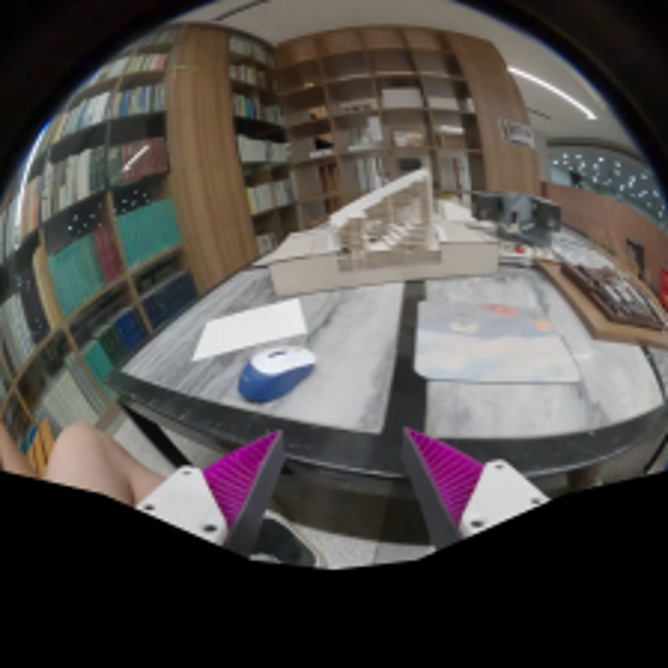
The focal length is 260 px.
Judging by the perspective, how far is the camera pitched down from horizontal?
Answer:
31 deg.
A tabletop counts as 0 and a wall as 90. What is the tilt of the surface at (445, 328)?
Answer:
0 deg.
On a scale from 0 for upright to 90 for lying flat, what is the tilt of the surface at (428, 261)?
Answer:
0 deg.
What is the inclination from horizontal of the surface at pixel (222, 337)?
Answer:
0 deg.
